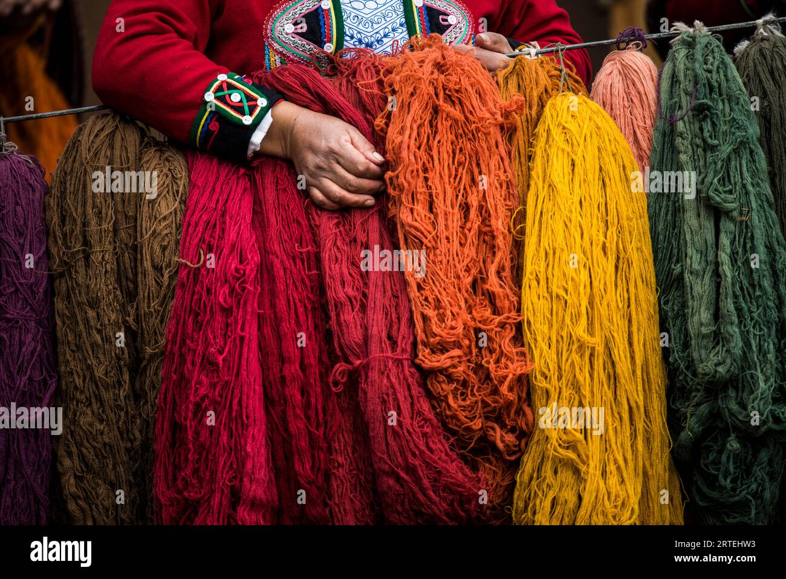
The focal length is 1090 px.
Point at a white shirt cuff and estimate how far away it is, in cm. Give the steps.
Pixel: (260, 133)
Edge pixels: (248, 156), (272, 109)
Apparent span = √((272 − 248)² + (156 − 109)²) = 53 px
True span ≈ 6.3 cm
Distance from the camera = focal length × true span / apparent span = 1090 × 6.3 / 53 = 129.6 cm
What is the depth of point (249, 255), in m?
1.25
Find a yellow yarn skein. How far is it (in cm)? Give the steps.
Pixel: (592, 334)
Edge pixels: (576, 95), (604, 523)
Apparent span = √((604 − 576)² + (523 − 95)²) = 429 px
True span ≈ 47.7 cm
Distance from the camera = focal length × true span / apparent span = 1090 × 47.7 / 429 = 121.2 cm
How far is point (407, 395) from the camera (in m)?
1.19
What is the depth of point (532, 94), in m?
1.31
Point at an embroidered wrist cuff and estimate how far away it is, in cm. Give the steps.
Pixel: (231, 115)
Edge pixels: (205, 150), (254, 84)
Apparent span = √((254 − 205)² + (150 − 84)²) = 82 px
True span ≈ 9.7 cm
Distance from the camera = focal length × true span / apparent span = 1090 × 9.7 / 82 = 128.9 cm
